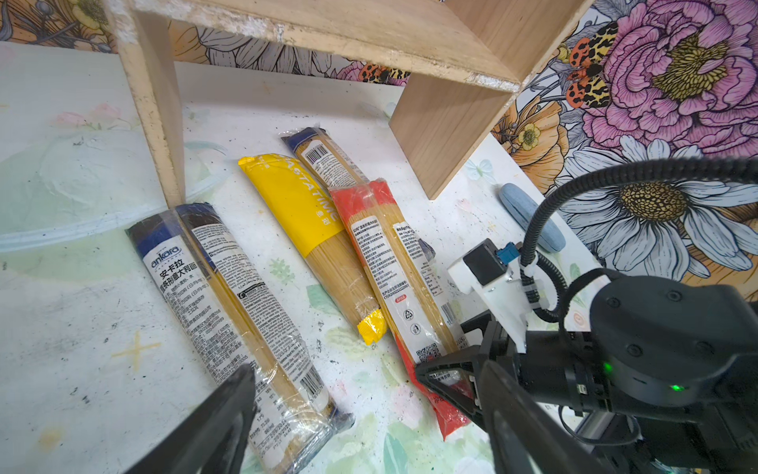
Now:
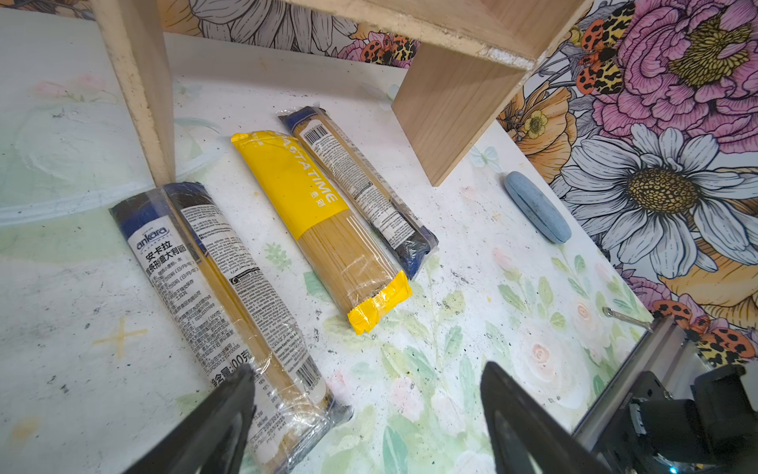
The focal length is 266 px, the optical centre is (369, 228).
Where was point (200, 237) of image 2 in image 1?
[210, 255]
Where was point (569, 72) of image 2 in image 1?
[558, 87]
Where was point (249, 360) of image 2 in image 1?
[256, 370]
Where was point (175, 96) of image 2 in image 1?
[184, 122]
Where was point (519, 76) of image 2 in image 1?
[506, 97]
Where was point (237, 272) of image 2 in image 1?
[244, 287]
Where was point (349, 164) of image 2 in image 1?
[348, 181]
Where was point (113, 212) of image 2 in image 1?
[129, 233]
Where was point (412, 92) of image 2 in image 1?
[408, 110]
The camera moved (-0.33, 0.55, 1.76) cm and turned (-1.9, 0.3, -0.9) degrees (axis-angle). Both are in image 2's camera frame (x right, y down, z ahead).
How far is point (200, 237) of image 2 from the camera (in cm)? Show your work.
Same point in image 1: (210, 255)
Lens distortion: small
Without the rotation = (210, 255) rotated by (1.9, -0.3, 0.9) degrees = (208, 244)
Disparity in x = 208 - 200 = 8 px, too small to triangulate
Depth ≈ 24.9 cm
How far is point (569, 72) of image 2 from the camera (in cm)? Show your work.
Same point in image 1: (558, 87)
Lens distortion: small, but non-square pixels can throw off triangulation
Depth ≈ 62.9 cm
